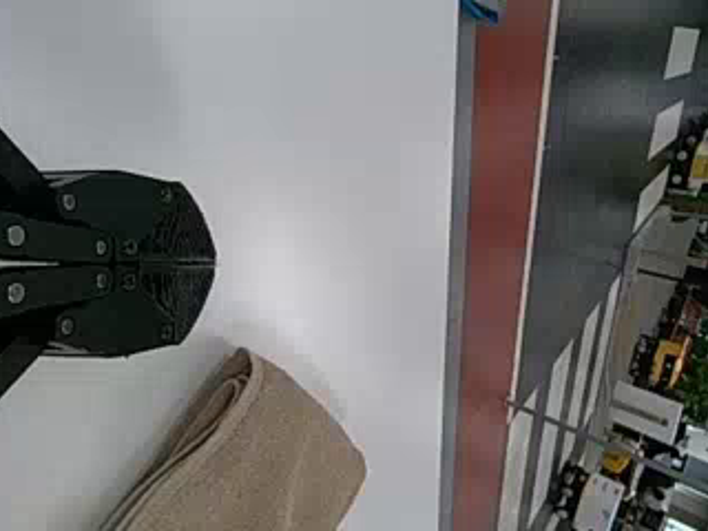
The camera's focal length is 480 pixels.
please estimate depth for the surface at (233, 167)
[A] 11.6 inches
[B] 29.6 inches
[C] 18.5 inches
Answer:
[A]
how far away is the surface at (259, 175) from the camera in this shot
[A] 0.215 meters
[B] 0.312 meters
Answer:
[B]
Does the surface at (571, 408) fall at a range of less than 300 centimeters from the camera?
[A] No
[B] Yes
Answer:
[A]
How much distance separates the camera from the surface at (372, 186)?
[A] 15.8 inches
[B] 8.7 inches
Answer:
[A]
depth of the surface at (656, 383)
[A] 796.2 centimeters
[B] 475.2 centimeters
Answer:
[A]
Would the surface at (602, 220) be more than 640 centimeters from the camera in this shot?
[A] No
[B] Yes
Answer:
[A]
